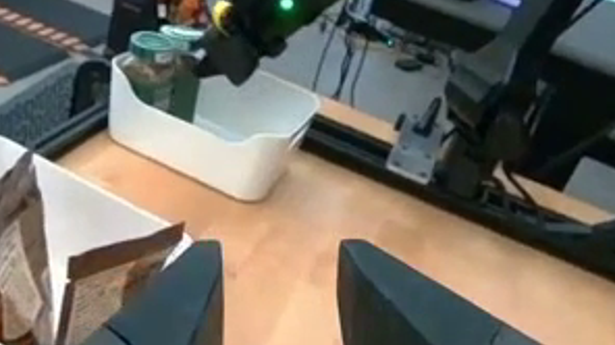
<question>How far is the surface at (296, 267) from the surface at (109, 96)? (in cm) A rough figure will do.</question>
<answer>30</answer>
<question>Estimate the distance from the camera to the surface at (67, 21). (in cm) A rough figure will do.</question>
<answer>310</answer>
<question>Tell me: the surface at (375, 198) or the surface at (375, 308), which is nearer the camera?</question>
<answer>surface at (375, 308)</answer>
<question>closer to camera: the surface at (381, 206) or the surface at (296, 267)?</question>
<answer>surface at (296, 267)</answer>
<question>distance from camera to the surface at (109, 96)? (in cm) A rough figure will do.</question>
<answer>72</answer>
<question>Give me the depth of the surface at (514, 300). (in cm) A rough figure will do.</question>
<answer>67</answer>
